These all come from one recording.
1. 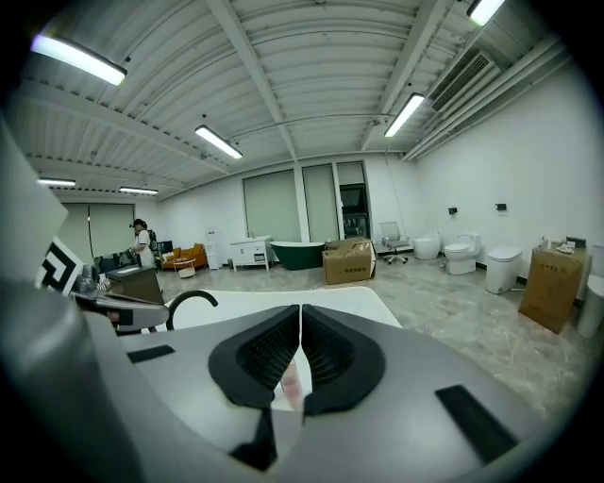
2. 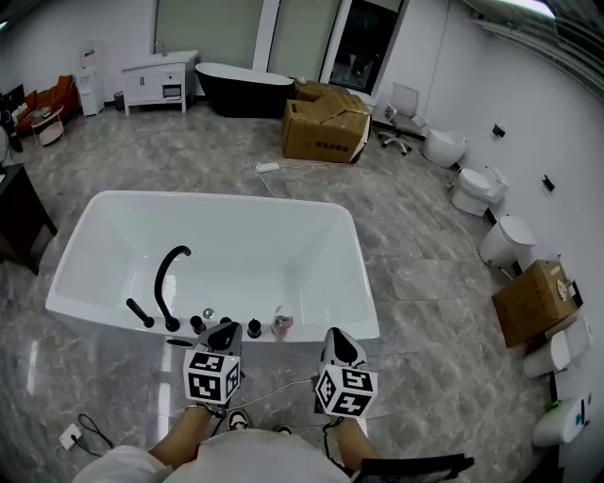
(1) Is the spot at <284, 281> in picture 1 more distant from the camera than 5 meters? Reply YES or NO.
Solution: NO
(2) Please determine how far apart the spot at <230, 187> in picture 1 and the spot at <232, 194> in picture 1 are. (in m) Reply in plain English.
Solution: ~0.22 meters
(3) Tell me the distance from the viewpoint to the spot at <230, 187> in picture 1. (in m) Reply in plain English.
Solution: 3.87 meters.
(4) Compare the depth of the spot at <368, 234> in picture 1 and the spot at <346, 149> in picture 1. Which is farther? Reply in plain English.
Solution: Looks like the spot at <368, 234> in picture 1.
